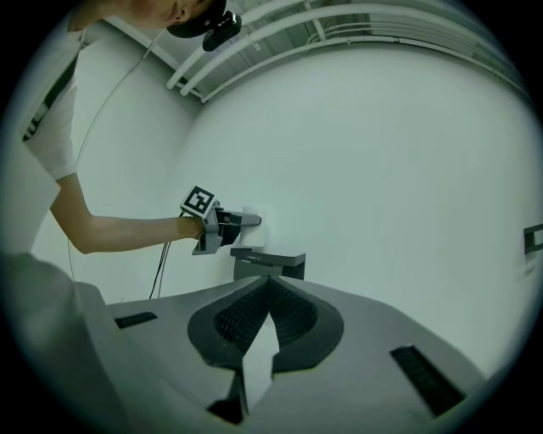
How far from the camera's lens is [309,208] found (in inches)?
14.26

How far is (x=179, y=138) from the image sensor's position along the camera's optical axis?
1024 mm

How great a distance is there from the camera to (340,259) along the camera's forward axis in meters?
0.292

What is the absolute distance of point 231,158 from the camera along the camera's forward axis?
58.8cm

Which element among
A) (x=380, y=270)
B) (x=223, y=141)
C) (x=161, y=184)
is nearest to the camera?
(x=380, y=270)

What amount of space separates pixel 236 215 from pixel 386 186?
402 millimetres

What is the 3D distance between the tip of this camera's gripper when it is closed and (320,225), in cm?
26.9

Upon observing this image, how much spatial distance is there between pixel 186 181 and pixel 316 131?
32.66 inches

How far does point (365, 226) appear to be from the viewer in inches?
11.17

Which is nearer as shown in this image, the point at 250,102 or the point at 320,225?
the point at 320,225

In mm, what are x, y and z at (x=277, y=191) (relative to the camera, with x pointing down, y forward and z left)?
(-81, 424, -18)

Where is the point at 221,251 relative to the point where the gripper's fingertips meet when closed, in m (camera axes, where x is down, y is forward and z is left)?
(0.085, 0.356, 0.186)

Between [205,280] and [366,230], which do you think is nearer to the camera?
[366,230]

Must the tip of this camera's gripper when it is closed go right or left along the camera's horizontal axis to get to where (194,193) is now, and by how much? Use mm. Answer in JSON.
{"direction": "left", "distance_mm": 165}

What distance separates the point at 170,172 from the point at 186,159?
0.276 metres

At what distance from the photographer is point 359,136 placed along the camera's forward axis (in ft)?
1.108

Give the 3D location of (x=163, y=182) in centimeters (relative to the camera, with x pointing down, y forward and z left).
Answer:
(-28.7, 91.2, 96.1)

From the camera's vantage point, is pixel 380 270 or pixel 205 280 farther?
pixel 205 280

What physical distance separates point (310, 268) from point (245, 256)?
0.173 m

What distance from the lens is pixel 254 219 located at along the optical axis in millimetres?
311

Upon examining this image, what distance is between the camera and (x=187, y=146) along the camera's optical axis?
95.2cm

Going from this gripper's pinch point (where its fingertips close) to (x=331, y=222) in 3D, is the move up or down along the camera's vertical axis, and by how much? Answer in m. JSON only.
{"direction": "up", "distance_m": 0.033}

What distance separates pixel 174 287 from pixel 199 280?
10.71 inches

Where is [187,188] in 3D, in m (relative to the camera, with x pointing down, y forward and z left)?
(-0.169, 0.719, 0.535)

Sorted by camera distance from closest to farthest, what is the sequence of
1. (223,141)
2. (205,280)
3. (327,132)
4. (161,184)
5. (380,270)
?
(380,270)
(327,132)
(205,280)
(223,141)
(161,184)

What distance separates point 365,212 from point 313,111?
0.463 meters

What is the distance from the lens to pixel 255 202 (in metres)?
0.452
